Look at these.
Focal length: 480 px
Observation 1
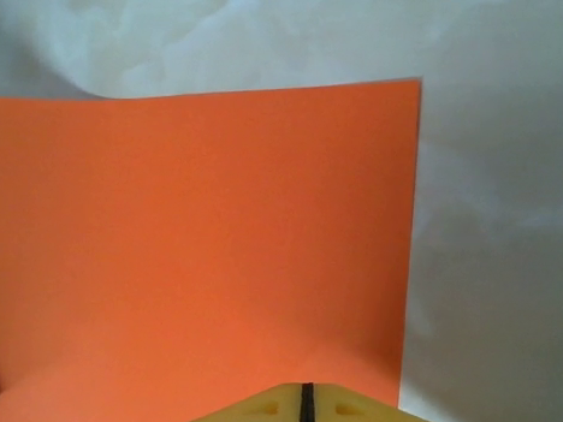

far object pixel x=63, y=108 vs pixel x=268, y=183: pixel x=63, y=108
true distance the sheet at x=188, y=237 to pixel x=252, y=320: 0.030 m
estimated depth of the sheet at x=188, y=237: 0.133 m
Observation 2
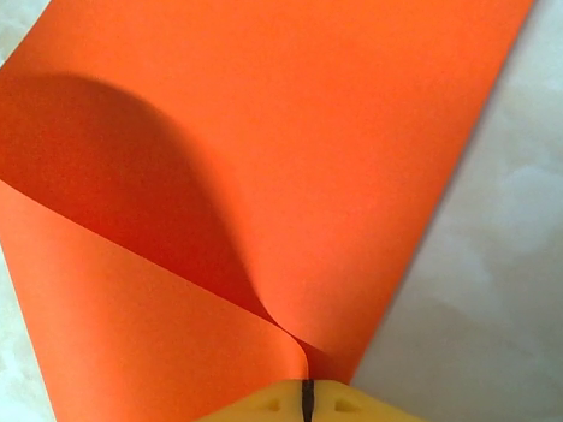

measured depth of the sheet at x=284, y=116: 0.092 m
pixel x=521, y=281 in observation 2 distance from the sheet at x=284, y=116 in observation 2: 0.052 m
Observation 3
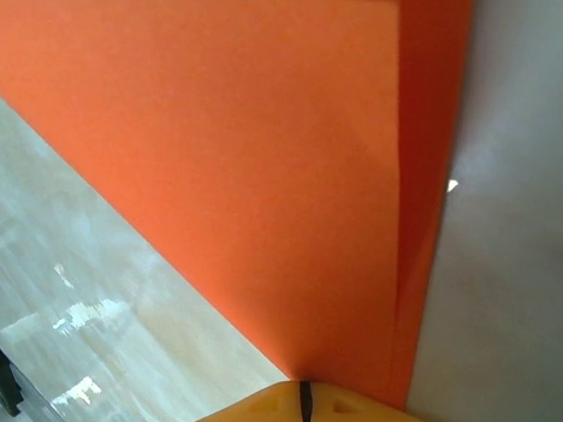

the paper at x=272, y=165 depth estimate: 0.068 m
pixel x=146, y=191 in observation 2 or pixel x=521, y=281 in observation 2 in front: pixel x=521, y=281 in observation 2
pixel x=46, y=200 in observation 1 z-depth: 0.159 m
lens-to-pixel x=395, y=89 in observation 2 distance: 0.083 m
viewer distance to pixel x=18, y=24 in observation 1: 0.184 m
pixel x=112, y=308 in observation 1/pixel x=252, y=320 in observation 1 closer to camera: pixel x=252, y=320 in observation 1
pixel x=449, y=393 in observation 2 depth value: 0.083 m
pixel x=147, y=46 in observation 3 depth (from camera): 0.074 m
